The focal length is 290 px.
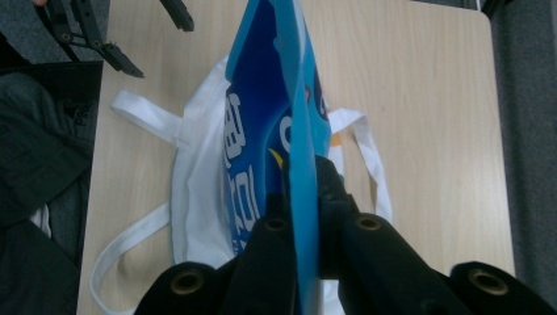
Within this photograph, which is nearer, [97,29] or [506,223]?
[97,29]

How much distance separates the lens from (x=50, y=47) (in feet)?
3.00

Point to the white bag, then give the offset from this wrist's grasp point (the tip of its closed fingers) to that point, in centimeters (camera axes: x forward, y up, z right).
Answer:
[197,202], offset (21.9, -4.3, -10.1)

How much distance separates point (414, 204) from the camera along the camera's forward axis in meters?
0.41

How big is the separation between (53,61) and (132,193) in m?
0.85

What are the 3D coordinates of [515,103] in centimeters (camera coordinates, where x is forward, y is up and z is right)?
(117.7, 23.1, 99.3)

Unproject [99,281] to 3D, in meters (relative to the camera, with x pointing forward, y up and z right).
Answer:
(0.344, -0.150, -0.216)

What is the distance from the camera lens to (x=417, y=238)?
1.345 ft

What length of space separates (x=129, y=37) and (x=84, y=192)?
22.2cm

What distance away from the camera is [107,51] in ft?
0.85

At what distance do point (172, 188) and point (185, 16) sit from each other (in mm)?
187

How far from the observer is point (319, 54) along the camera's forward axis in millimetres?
423

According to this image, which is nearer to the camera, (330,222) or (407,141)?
(330,222)

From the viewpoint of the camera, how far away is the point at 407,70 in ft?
1.45

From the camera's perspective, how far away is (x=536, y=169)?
1111mm

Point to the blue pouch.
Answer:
[275,130]

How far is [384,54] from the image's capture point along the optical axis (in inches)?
17.27

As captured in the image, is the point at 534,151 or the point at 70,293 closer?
the point at 70,293

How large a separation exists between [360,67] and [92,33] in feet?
1.12
